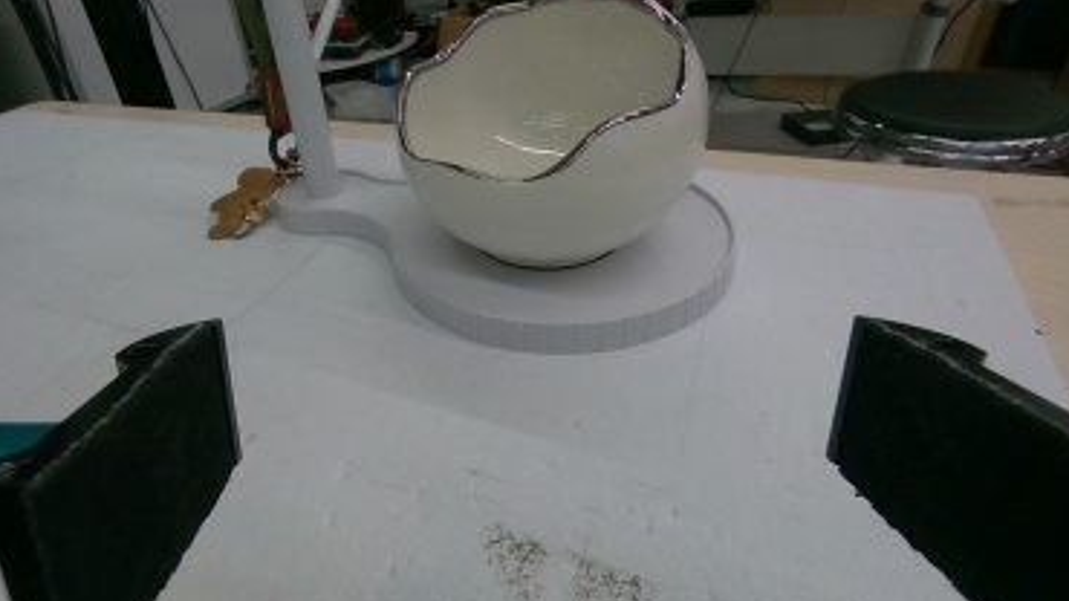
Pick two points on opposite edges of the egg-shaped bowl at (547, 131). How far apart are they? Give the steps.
Real size: about 11.9 cm
Edges: (421, 195), (697, 57)
Size in the image = sqrt((697 - 421)^2 + (195 - 57)^2) = 309 px
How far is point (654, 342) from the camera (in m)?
0.258
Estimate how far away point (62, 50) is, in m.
1.181
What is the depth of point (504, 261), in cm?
28.0
